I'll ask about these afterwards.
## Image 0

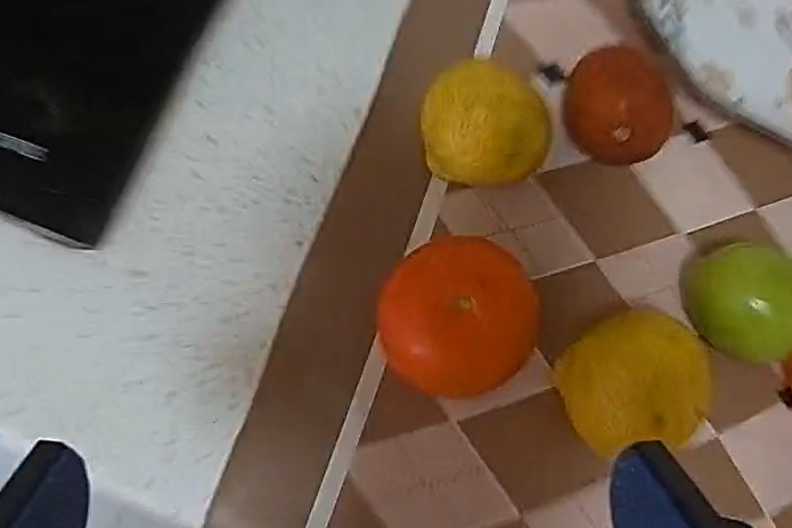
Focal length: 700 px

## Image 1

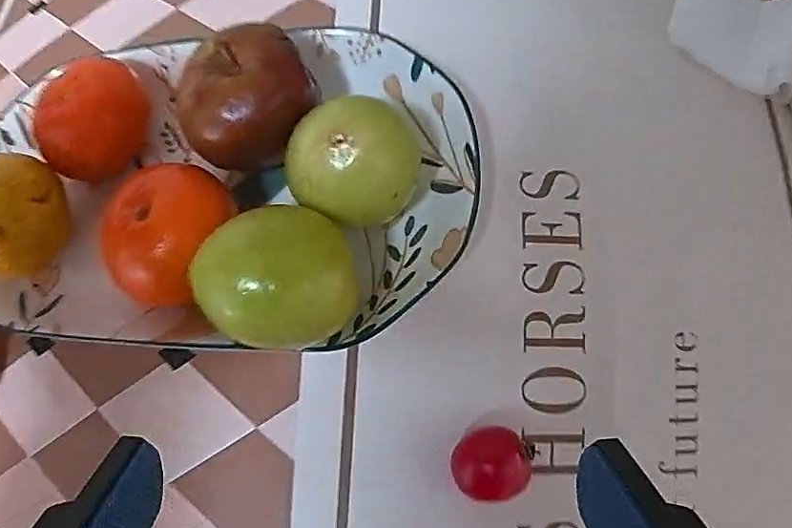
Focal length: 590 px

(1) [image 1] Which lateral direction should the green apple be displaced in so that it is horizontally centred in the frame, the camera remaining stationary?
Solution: Right
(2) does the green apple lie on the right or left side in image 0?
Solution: Right
